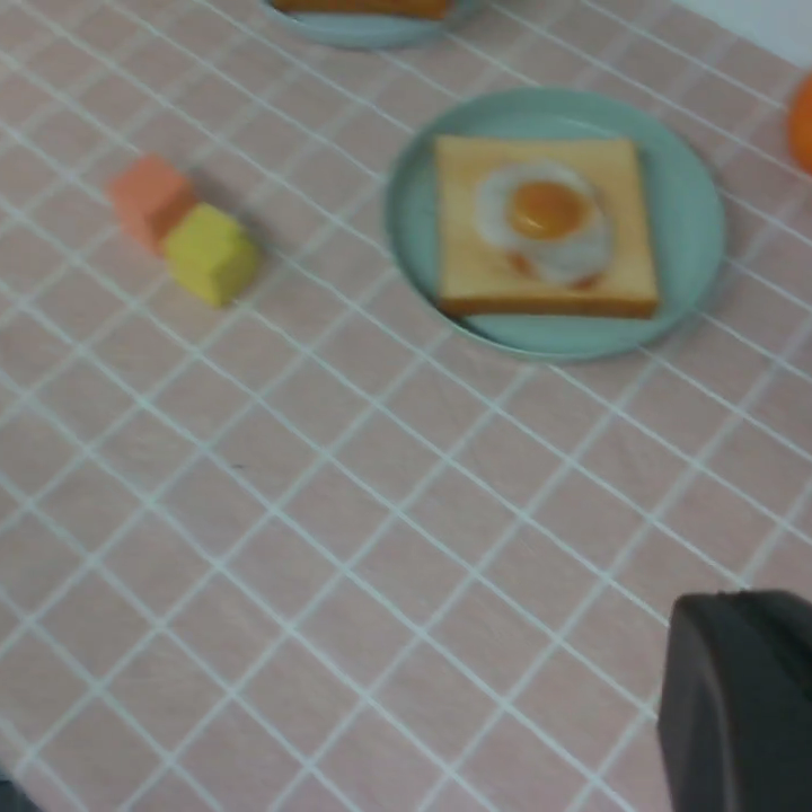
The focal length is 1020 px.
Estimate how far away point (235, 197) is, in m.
0.607
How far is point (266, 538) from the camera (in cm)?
50.8
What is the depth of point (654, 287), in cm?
54.3
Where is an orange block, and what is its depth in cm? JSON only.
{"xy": [152, 193], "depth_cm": 55.2}
